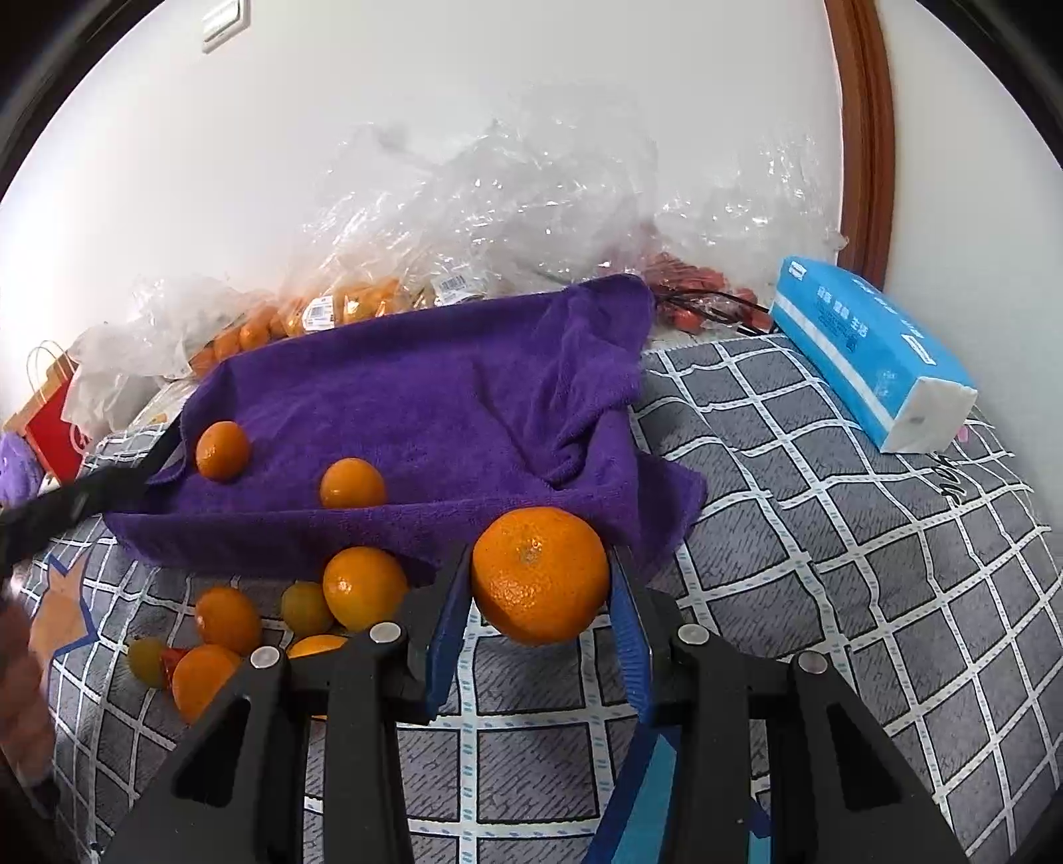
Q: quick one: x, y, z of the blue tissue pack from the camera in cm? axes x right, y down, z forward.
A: (18.5, -7.7, 19.5)
